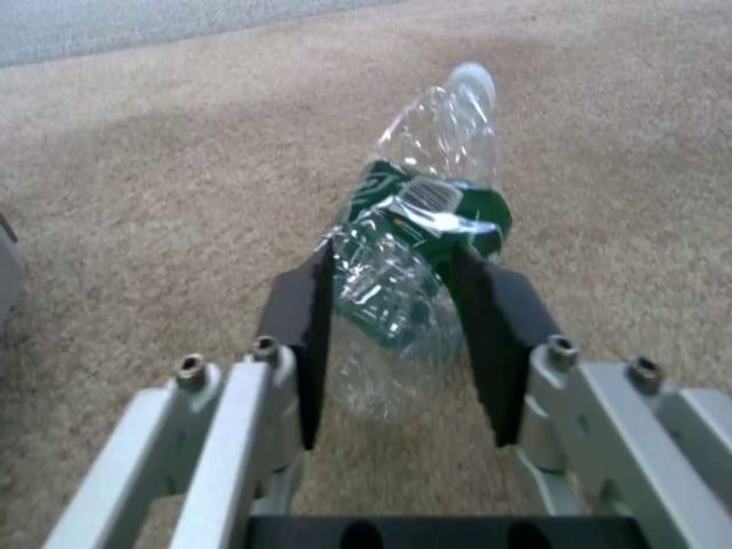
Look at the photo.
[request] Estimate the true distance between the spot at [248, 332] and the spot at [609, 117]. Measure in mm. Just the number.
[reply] 302
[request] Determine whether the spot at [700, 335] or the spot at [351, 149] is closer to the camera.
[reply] spot at [700, 335]
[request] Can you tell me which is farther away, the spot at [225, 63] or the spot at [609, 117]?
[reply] spot at [225, 63]
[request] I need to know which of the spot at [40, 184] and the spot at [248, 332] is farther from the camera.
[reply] spot at [40, 184]
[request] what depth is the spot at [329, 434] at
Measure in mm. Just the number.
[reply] 146
